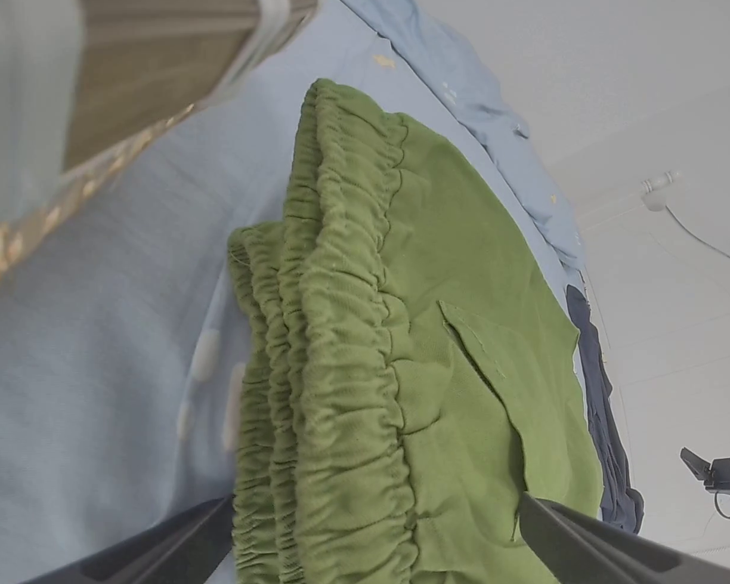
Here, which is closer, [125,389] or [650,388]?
[125,389]

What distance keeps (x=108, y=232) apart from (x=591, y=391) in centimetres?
70.0

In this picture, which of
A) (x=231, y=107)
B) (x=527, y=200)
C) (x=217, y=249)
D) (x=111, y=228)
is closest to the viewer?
(x=111, y=228)

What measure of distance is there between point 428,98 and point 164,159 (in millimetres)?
420

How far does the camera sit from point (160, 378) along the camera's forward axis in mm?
68

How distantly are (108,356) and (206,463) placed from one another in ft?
0.119

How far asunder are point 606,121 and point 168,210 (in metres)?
1.998

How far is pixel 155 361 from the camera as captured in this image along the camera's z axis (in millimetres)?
69

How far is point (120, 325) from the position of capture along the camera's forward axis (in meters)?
0.067

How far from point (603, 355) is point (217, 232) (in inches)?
46.38

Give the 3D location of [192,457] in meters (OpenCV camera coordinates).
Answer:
(-0.044, 0.040, 0.064)

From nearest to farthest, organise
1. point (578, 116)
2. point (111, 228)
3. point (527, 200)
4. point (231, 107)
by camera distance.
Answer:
point (111, 228) < point (231, 107) < point (527, 200) < point (578, 116)

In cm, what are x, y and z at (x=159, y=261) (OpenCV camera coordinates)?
(-5.9, -1.1, 8.1)

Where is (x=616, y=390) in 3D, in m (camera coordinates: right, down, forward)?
(0.817, 0.286, 0.783)

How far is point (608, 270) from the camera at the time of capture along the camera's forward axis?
0.990 m

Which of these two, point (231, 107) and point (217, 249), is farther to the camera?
point (231, 107)

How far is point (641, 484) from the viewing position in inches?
22.82

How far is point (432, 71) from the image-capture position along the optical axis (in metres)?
0.437

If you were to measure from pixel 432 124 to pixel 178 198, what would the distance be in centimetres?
33.7

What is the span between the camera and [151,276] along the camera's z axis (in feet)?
0.253

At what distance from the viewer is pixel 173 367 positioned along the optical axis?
71mm

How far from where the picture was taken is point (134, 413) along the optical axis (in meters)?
0.060

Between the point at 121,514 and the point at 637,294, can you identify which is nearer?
the point at 121,514
